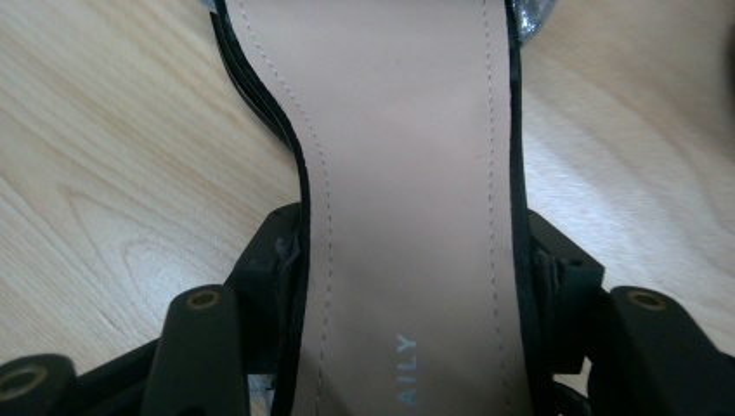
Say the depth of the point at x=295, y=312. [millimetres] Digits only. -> 73
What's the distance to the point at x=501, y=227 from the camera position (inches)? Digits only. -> 3.0
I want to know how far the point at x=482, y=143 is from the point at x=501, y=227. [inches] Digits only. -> 0.7
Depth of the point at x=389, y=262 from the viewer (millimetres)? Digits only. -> 75
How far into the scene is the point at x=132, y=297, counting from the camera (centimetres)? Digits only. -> 12.9
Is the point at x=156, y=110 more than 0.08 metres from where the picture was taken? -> yes
